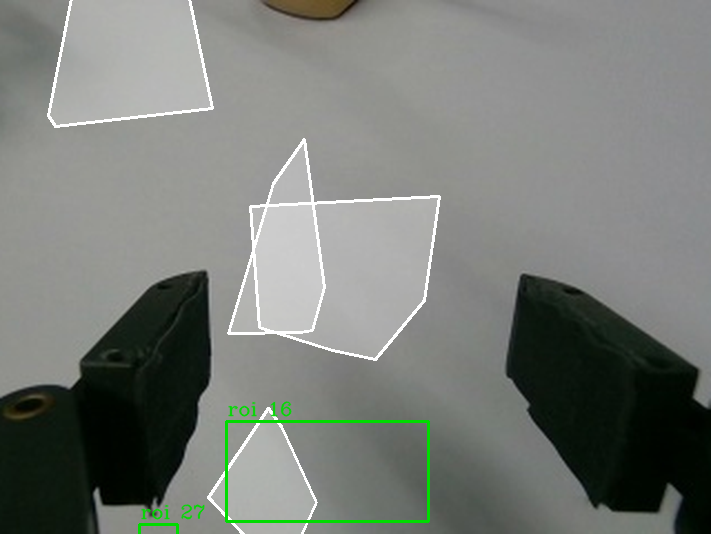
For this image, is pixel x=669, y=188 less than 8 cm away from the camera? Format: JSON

{"answer": false}

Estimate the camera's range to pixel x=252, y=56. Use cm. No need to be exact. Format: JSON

{"answer_cm": 27}

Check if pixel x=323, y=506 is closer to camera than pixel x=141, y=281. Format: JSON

{"answer": true}

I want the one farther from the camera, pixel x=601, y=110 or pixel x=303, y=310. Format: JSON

{"answer": "pixel x=601, y=110"}

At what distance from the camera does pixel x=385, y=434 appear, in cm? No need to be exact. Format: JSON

{"answer_cm": 16}

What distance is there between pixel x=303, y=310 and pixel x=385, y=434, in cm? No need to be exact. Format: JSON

{"answer_cm": 5}

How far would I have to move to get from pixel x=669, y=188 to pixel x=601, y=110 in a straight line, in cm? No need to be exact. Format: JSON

{"answer_cm": 5}

